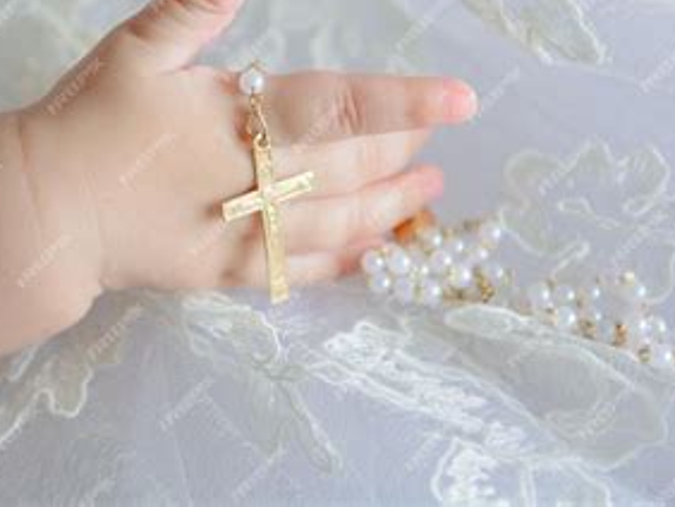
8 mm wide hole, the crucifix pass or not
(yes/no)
no

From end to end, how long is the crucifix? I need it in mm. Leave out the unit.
45

